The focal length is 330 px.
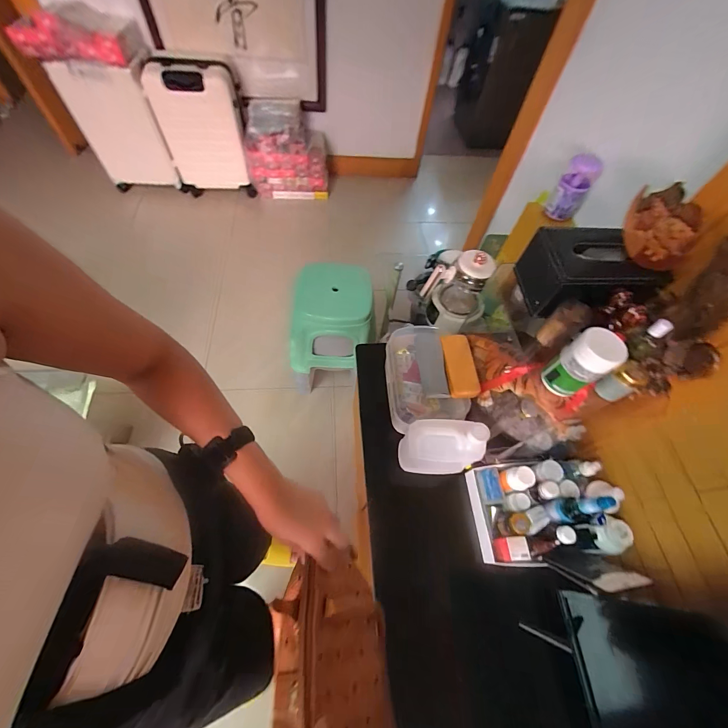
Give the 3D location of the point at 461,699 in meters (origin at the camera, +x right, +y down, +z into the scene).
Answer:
(0.263, 0.908, 0.902)

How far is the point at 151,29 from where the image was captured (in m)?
1.509

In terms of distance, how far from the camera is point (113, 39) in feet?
4.146

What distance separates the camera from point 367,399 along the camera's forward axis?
1077 mm

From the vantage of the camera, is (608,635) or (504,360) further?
(608,635)

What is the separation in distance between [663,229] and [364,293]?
73.4cm

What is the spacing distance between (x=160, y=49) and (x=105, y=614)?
7.205 feet

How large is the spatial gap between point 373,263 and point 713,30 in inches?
40.10

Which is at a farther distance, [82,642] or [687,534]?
[687,534]

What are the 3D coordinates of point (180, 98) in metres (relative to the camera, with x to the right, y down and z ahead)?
(-0.833, -1.204, 1.488)

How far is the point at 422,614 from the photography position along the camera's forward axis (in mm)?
1049

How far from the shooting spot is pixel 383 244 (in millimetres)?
1826

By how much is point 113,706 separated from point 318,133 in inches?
91.39

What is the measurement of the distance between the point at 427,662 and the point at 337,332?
3.376 ft

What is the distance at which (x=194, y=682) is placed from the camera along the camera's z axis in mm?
409

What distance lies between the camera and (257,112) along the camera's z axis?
1710mm

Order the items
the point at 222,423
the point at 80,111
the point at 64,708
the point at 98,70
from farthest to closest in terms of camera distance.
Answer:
the point at 80,111 > the point at 98,70 > the point at 222,423 > the point at 64,708

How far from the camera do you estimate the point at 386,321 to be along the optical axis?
1461 millimetres

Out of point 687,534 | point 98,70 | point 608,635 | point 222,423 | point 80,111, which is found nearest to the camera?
point 222,423

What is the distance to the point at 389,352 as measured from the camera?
0.907m

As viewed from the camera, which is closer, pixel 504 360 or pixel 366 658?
pixel 366 658

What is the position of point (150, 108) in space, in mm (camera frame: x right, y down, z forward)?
(-986, -1178, 1512)

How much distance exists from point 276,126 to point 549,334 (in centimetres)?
179.9
